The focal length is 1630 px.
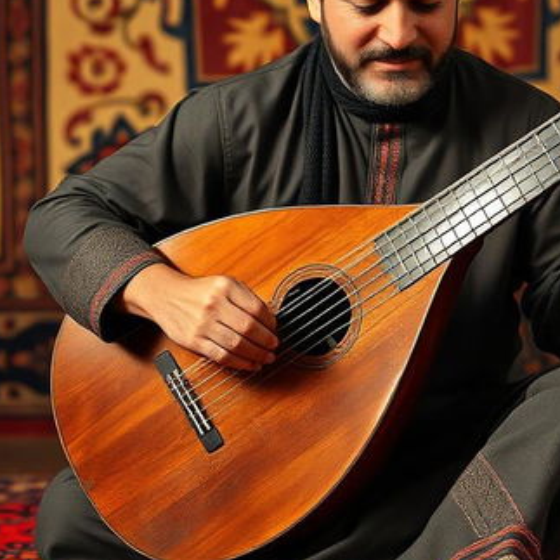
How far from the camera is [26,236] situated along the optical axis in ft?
8.04

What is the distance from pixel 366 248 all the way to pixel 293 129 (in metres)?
0.33

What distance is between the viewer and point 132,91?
12.5ft

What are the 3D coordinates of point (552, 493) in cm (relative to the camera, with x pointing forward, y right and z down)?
(211, 35, 28)

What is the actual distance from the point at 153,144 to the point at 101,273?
0.92 ft

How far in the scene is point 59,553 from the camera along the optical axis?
7.75ft

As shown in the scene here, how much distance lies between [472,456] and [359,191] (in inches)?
16.5

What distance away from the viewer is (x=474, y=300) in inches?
92.8

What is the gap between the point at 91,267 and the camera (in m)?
2.30

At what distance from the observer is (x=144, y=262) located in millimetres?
2263

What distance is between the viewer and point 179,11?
3.80m

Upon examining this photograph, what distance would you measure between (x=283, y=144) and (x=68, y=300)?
400 millimetres

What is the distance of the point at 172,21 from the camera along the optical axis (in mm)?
3810

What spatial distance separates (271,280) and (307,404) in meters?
0.18

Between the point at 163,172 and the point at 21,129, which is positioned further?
the point at 21,129

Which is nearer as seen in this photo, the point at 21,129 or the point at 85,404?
the point at 85,404

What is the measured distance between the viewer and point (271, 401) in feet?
7.19

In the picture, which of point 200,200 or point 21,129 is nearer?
point 200,200

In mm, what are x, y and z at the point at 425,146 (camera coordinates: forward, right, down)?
(2379, 214, -196)

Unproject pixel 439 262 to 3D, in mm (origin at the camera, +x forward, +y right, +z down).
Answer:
(2131, 210, -23)

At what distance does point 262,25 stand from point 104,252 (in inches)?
63.6
